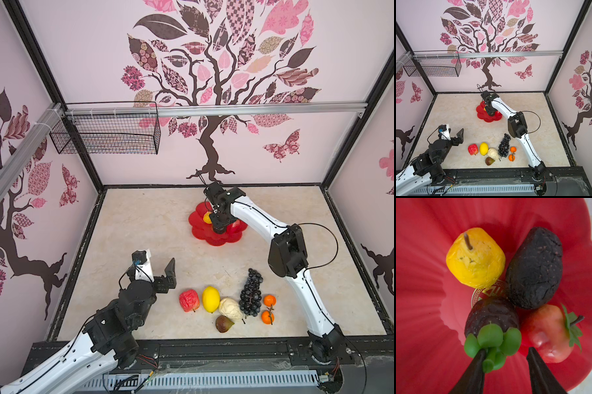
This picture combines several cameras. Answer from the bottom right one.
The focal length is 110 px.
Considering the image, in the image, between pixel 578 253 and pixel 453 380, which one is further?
pixel 453 380

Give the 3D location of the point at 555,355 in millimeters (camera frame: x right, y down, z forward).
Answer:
(63, 56, 107)

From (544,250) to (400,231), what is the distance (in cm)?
12.2

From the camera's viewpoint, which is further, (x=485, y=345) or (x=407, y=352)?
(x=407, y=352)

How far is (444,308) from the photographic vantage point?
0.146 m

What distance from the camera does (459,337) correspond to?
15.3 cm

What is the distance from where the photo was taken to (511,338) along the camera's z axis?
0.298 ft

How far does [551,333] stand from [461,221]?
0.450 ft

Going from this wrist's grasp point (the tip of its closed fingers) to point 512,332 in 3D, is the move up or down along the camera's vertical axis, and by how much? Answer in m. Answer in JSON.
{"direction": "up", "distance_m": 0.019}

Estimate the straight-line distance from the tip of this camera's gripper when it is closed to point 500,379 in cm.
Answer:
7.2

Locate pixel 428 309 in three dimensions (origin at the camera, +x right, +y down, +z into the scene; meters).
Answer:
(-0.074, 0.014, 0.138)

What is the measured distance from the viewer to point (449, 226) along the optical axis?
11.1 cm

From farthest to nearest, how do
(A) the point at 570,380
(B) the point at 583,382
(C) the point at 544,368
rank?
(B) the point at 583,382 → (A) the point at 570,380 → (C) the point at 544,368

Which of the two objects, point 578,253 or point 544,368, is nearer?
point 544,368

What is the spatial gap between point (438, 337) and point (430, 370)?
0.103 feet

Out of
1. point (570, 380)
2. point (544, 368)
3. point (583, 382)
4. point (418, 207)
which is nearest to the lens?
point (544, 368)

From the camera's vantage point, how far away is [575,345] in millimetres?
127

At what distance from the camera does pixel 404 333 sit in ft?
0.410

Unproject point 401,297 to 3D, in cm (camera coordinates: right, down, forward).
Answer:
(-8.9, 0.1, 11.9)

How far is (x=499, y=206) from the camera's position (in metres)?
0.104

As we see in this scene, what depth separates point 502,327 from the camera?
9.2 cm

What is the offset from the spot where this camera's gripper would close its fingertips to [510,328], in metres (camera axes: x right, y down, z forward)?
(0.002, -0.021, -0.002)

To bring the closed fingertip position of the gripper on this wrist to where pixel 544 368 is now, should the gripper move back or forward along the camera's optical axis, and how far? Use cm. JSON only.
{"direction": "back", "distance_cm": 2.5}

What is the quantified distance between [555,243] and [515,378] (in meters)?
0.156

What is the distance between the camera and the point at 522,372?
145 millimetres

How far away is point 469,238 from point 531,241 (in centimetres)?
5.3

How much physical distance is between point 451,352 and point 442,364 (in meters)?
0.014
